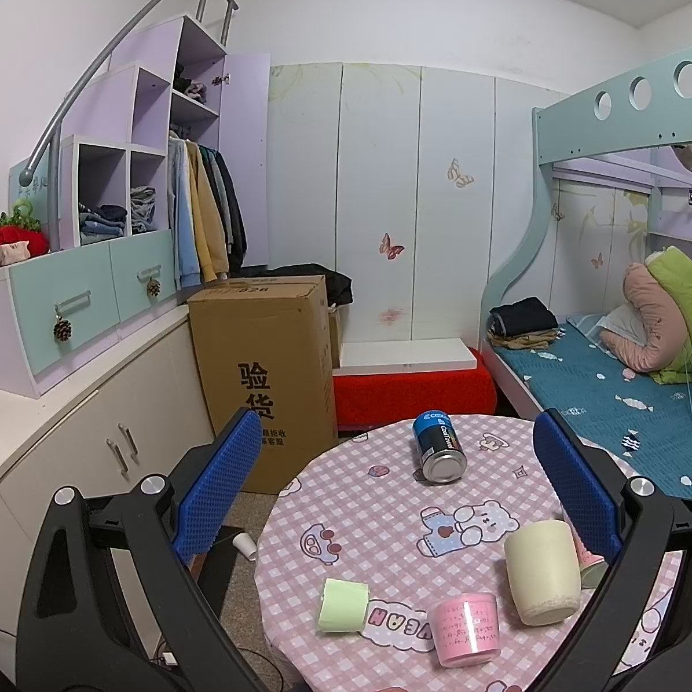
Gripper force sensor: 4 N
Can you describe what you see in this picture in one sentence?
A gripper with blue pads reaches over a table holding a can and several cups, in a bedroom with a large cardboard box, open shelves with clothes and a bed.
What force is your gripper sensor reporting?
My gripper force sensor is reporting 4 N.
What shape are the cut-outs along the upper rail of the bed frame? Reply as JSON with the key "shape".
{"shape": "circle"}
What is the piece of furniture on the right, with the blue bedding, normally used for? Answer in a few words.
Sleeping or resting
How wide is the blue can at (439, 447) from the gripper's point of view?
5.9 centimetres
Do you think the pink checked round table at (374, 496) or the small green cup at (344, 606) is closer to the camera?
the small green cup
